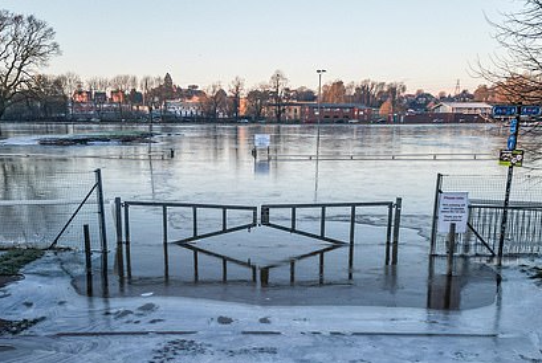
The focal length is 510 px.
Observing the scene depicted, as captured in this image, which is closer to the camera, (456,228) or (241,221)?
(456,228)

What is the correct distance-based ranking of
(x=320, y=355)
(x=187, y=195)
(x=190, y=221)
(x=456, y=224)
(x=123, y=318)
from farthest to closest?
(x=187, y=195)
(x=190, y=221)
(x=456, y=224)
(x=123, y=318)
(x=320, y=355)

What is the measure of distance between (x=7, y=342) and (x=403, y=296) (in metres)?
5.69

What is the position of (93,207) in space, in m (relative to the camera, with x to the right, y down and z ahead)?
(-5.45, 0.81, 15.50)

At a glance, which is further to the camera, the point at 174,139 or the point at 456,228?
the point at 174,139

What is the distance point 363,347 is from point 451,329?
1442mm

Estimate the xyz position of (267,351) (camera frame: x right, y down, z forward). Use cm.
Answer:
(-5, 203, 592)

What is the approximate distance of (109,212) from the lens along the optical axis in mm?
14853

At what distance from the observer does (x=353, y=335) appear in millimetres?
6453

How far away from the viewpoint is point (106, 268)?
29.9 ft

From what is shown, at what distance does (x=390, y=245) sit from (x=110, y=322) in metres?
6.23

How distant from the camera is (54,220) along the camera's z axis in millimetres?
14035

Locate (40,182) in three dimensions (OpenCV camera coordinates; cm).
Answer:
(-984, 5, 2159)

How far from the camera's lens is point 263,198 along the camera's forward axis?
17626 mm

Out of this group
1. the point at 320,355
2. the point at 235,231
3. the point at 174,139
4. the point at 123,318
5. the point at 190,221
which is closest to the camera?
the point at 320,355

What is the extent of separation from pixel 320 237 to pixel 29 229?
7599 mm

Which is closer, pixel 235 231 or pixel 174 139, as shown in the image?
pixel 235 231

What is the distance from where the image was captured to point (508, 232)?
1305 cm

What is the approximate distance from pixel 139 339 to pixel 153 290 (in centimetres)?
188

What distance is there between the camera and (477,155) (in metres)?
38.0

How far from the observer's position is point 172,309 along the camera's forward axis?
287 inches

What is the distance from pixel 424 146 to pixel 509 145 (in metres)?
42.0

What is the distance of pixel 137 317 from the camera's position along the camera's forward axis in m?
6.99
